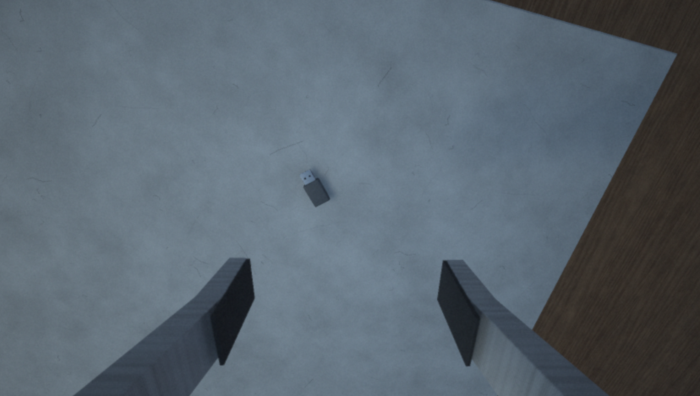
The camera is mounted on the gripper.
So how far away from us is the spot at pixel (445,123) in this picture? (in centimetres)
Close to 27.7cm.
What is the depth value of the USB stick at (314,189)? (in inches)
The depth is 11.3in.
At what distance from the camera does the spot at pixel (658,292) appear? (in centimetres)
It's roughly 127.2cm from the lens.
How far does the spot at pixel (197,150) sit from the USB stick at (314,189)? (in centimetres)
Around 12.2cm, point to point.
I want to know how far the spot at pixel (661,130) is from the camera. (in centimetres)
That's 104.9cm.
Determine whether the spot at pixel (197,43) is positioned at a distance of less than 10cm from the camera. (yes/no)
No
